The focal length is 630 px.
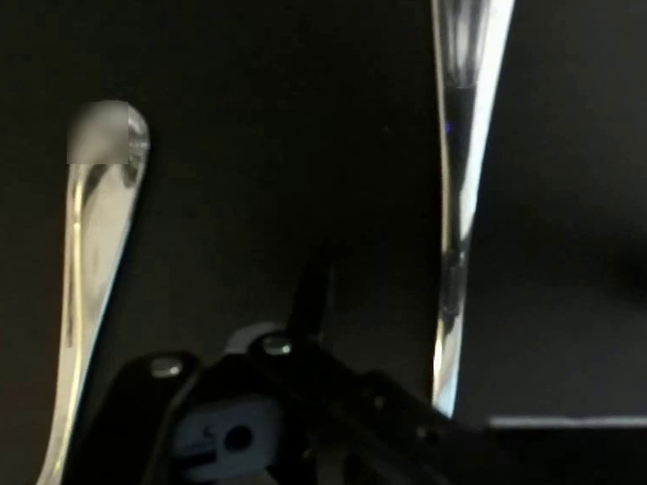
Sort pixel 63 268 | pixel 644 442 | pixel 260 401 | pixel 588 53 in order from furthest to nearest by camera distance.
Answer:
pixel 63 268 > pixel 588 53 > pixel 260 401 > pixel 644 442

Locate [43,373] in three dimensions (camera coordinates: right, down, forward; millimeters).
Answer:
(-73, 34, 175)

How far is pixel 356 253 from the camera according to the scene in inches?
6.39

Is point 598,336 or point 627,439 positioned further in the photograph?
point 598,336

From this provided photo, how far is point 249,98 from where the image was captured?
15.3 centimetres

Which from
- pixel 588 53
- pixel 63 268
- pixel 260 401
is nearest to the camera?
pixel 260 401

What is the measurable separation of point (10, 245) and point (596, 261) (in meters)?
0.150

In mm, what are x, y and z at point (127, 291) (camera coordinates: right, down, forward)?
(-50, 12, 168)

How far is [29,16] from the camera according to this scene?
5.95 inches

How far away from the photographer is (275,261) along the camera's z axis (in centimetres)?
16.4

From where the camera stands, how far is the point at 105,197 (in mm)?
160

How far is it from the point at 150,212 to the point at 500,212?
8.8 centimetres

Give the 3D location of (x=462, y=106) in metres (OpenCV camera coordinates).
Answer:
(0.034, -0.033, 0.150)

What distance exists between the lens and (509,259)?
161 mm

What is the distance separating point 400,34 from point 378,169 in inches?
1.29

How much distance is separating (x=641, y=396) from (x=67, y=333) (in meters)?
0.156

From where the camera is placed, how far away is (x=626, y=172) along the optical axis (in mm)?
153

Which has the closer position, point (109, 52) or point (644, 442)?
point (644, 442)

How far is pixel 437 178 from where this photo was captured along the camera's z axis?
15.6cm

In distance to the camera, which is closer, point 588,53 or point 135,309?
point 588,53

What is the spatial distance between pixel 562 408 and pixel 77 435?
133 mm

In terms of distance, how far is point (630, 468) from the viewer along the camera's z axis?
0.084 m

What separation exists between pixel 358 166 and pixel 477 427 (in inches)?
3.19
